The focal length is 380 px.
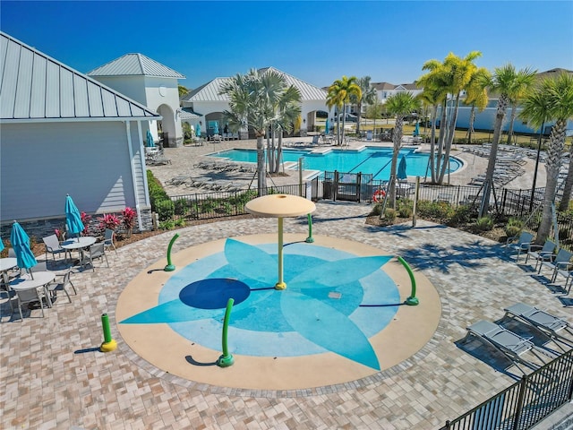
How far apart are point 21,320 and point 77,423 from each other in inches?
193

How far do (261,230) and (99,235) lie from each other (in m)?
7.03

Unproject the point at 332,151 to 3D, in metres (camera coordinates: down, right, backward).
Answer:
(-7.20, 5.26, -43.78)

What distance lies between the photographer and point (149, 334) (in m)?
10.0

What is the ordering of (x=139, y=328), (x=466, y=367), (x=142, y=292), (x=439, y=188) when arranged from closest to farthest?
1. (x=466, y=367)
2. (x=139, y=328)
3. (x=142, y=292)
4. (x=439, y=188)

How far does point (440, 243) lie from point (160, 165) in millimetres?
27735

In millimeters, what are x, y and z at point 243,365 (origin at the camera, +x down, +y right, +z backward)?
(3465, -983, -8867)

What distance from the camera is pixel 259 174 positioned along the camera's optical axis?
22391 millimetres

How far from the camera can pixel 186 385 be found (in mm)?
8180

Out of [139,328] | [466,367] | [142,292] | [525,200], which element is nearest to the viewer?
[466,367]

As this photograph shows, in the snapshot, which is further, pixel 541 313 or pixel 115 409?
pixel 541 313

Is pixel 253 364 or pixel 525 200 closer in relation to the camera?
pixel 253 364

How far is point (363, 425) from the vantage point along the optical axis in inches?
281

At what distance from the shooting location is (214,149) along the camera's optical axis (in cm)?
4531

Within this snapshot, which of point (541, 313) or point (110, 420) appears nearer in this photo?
point (110, 420)

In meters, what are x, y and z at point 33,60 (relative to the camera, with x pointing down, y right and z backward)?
(-6.48, -10.62, -16.11)

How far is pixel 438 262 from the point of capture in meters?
14.1

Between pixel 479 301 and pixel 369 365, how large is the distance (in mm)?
4705

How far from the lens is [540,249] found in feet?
49.4

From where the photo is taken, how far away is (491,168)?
58.0ft

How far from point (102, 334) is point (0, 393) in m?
2.39

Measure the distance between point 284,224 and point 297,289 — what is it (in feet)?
21.0

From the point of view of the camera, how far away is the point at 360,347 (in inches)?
375
